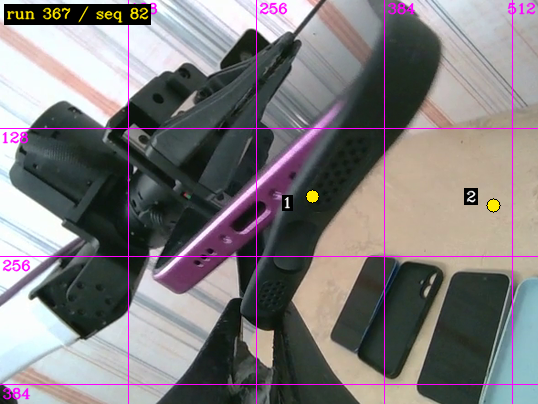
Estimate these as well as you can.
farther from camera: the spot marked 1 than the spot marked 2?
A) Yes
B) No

B) No

